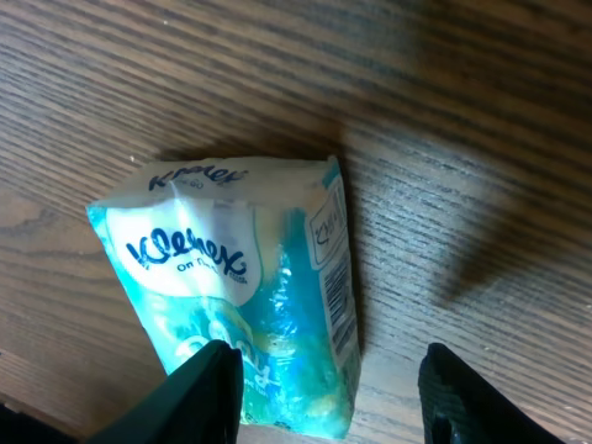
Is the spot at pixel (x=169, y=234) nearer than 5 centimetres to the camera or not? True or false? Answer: False.
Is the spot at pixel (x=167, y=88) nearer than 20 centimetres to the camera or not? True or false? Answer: True.
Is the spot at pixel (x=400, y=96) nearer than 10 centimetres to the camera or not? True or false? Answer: True.
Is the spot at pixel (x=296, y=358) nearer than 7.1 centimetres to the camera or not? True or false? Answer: False.
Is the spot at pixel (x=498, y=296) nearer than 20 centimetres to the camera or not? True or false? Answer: True.
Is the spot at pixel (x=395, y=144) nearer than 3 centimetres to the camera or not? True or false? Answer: False.
